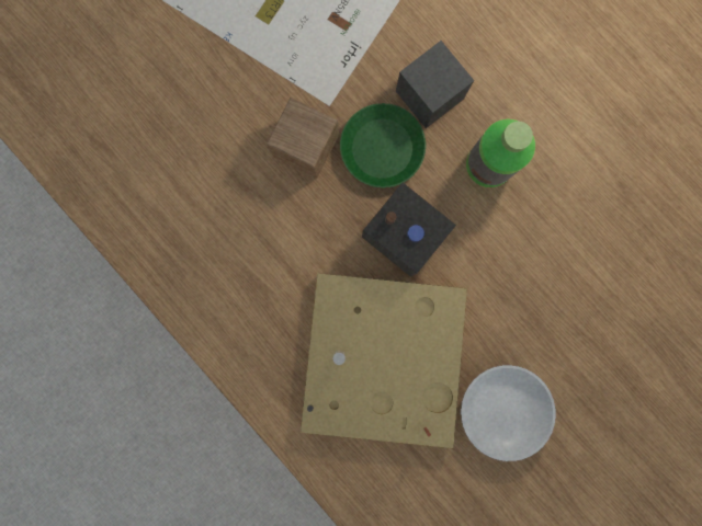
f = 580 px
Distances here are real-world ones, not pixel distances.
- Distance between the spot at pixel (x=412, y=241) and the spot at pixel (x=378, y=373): 165 millimeters
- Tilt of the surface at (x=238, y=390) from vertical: 90°
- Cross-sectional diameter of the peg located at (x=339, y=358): 14 millimeters
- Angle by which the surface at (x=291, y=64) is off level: 0°
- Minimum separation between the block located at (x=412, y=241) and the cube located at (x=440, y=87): 92 millimeters
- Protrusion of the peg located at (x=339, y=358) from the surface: 33 millimeters
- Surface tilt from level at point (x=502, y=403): 0°
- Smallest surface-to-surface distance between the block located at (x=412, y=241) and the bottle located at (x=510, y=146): 74 millimeters
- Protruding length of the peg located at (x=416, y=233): 9 millimeters
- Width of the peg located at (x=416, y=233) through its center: 18 millimeters
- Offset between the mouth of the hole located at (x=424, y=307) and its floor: 6 millimeters
